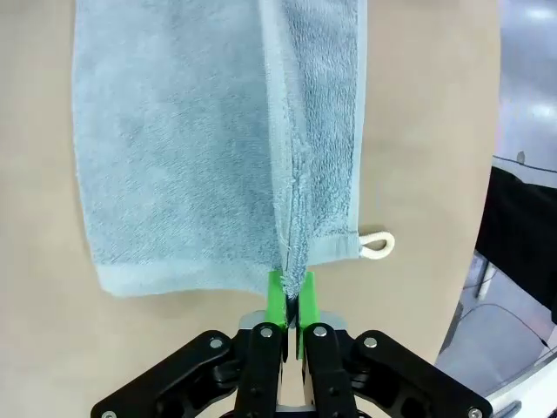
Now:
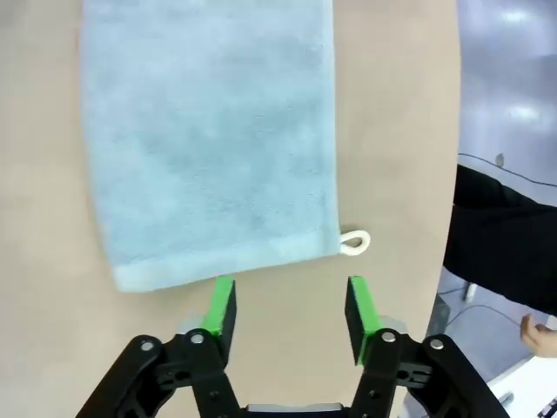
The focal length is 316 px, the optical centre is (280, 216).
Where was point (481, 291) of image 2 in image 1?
[494, 289]
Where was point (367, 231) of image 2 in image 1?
[391, 232]
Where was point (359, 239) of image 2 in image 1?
[384, 242]
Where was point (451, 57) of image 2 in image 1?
[490, 46]
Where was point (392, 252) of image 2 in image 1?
[416, 256]
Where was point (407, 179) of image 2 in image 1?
[438, 178]
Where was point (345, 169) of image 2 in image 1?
[371, 163]
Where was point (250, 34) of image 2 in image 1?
[268, 5]
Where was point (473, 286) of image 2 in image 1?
[486, 283]
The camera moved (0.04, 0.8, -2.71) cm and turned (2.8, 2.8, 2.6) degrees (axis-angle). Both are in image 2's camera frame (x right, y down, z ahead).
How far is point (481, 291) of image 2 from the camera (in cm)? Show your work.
Same point in image 1: (494, 289)
Lens distortion: too large to triangulate
Estimated depth ~ 166.2 cm
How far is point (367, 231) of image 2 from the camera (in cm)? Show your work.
Same point in image 1: (391, 232)
Lens distortion: too large to triangulate
Estimated depth ~ 25.7 cm
